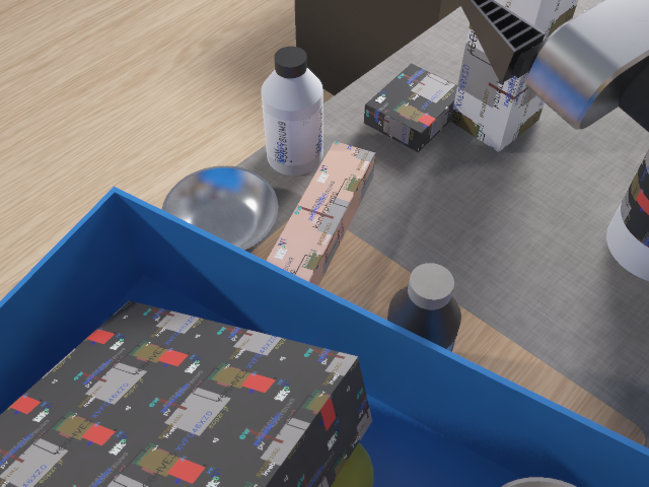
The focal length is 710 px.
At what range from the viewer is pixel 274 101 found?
66.5cm

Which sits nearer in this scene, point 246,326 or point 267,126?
point 246,326

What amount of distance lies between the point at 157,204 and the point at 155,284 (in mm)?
1081

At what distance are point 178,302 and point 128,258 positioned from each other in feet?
0.199

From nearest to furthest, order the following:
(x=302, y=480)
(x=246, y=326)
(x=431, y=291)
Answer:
(x=302, y=480) < (x=431, y=291) < (x=246, y=326)

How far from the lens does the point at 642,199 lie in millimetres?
613

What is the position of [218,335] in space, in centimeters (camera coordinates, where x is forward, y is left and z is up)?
(49.7, 7.4, -6.4)

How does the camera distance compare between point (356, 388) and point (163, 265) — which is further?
point (163, 265)

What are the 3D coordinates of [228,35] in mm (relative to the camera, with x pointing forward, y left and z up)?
(2083, 282, 613)

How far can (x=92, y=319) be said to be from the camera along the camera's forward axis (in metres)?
0.610

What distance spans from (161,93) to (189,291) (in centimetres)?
141.6

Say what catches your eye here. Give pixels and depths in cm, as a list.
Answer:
- bottle (292, 114): 66.7 cm
- box (412, 108): 75.4 cm
- bowl (225, 204): 70.5 cm

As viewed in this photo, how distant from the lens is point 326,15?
174.1cm

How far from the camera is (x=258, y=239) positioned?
647 millimetres

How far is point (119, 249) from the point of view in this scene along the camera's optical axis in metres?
0.602

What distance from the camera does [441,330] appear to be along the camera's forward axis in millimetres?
504

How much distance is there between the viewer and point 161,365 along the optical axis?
1.576 feet

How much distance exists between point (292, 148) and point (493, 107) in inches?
8.06
